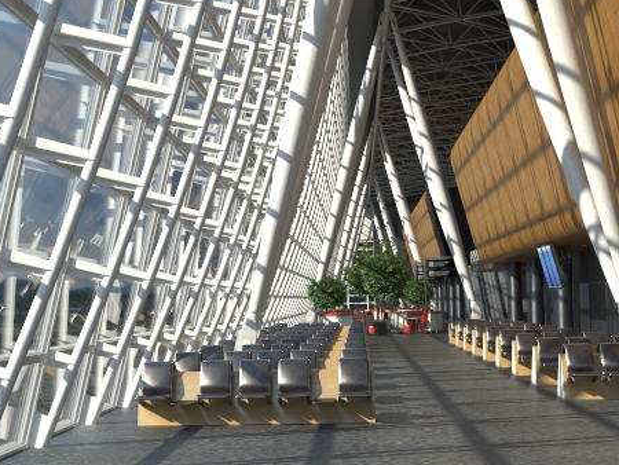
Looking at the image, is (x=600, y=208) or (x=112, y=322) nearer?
(x=112, y=322)

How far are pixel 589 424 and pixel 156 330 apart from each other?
23.5 ft

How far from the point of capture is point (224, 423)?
53.9ft

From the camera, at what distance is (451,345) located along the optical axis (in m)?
41.5

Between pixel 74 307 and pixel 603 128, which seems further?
pixel 603 128

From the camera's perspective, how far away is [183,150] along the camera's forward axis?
20.6 meters

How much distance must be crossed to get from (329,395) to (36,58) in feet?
28.8

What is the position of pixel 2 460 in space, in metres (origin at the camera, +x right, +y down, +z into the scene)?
(-3.37, 2.50, 12.96)

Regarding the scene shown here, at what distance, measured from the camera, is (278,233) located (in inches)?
946

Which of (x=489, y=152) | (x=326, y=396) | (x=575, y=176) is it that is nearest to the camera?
(x=326, y=396)

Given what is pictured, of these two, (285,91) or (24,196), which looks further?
(285,91)

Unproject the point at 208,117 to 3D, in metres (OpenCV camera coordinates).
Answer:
(-1.41, -1.59, 16.90)

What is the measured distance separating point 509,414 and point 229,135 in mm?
6295

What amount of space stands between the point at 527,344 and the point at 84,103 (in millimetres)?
14272

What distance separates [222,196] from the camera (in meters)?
27.5

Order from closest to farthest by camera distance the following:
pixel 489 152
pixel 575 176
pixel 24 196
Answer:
pixel 24 196 → pixel 575 176 → pixel 489 152

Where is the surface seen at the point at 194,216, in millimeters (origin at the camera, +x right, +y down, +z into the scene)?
(-1865, -254, 19598)

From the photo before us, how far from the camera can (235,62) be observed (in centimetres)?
2449

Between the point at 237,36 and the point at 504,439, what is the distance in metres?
12.6

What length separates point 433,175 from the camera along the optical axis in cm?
5595

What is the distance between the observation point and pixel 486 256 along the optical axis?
1981 inches

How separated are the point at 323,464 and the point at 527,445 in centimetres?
264

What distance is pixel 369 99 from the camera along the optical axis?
6068cm
